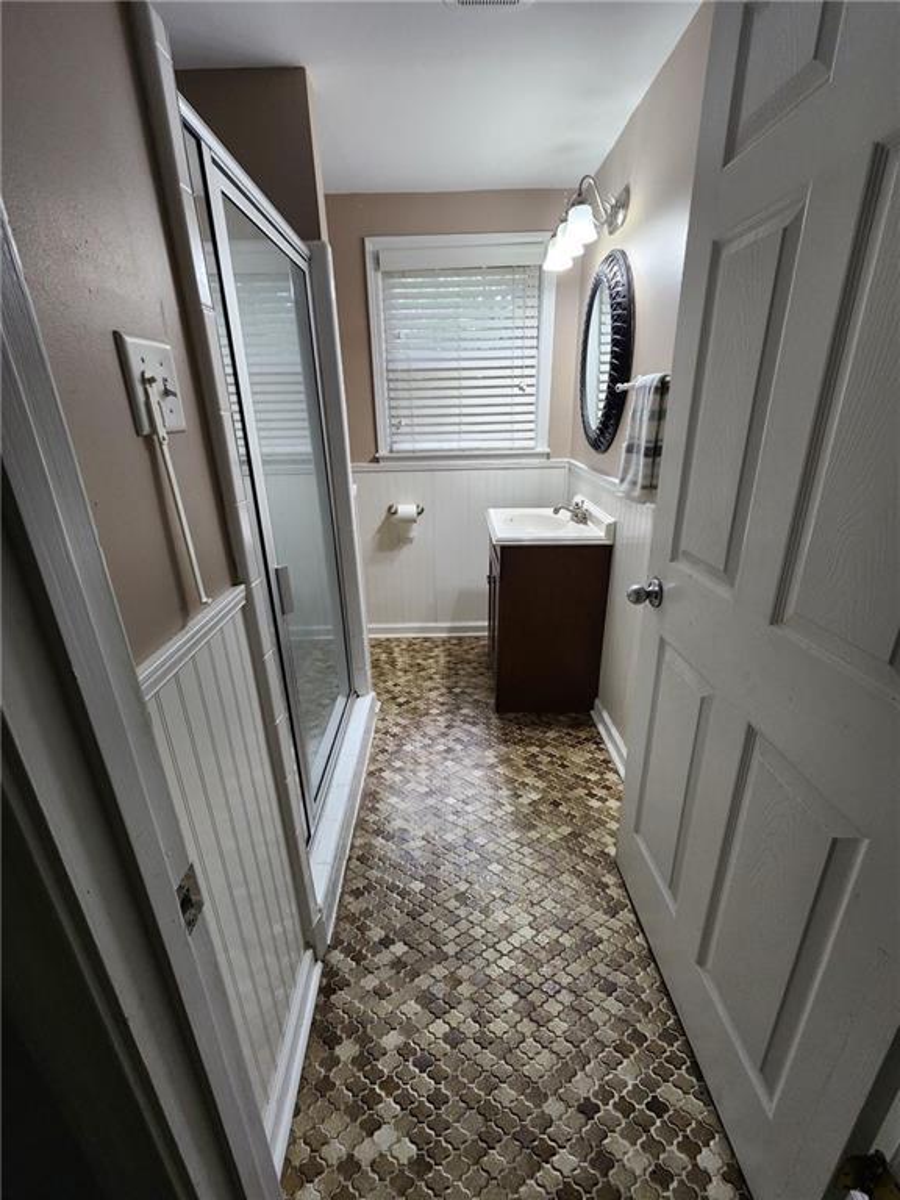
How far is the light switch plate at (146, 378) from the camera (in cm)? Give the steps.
Edge pixels: (123, 332), (148, 437)
Real span: about 14.0 cm
Span in the image = sqrt((148 - 123)^2 + (437 - 332)^2) = 108 px
Focal length: about 510 px
Depth = focal length * real span / span in the image = 510 * 14.0 / 108 = 66.1 cm
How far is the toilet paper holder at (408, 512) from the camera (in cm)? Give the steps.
Edge pixels: (387, 512), (424, 512)
Real span: about 21.6 cm
Span in the image = 424 - 387 = 37 px
Depth = focal length * real span / span in the image = 510 * 21.6 / 37 = 297.7 cm
